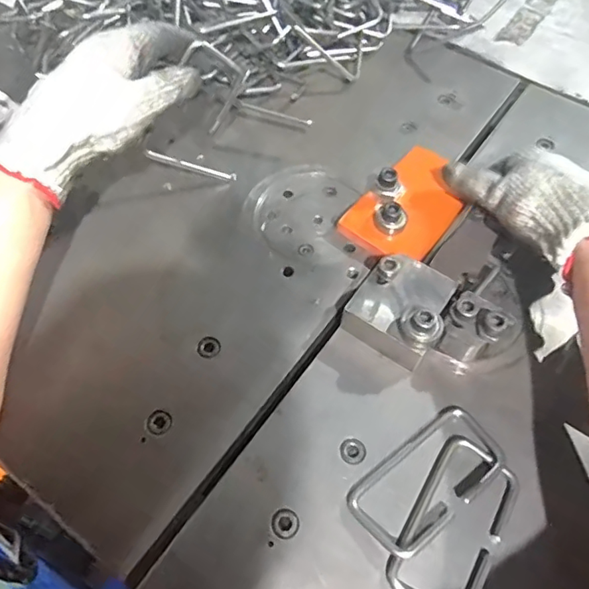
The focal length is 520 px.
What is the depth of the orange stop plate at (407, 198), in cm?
45.4
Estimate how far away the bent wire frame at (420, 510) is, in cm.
33.5
